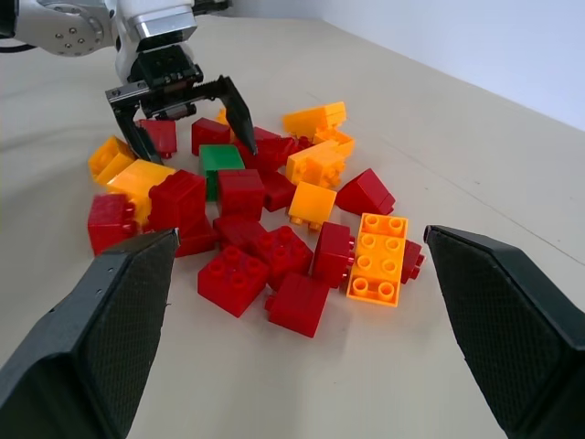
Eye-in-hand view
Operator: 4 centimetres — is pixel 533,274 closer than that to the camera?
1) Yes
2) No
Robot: 2)
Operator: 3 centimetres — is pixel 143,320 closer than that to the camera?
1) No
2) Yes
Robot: 1)
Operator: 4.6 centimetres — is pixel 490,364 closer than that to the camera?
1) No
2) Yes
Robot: 1)
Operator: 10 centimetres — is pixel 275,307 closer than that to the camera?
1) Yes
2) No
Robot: 2)
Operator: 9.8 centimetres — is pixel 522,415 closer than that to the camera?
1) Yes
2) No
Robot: 1)
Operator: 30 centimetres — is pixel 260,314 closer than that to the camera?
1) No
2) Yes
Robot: 2)
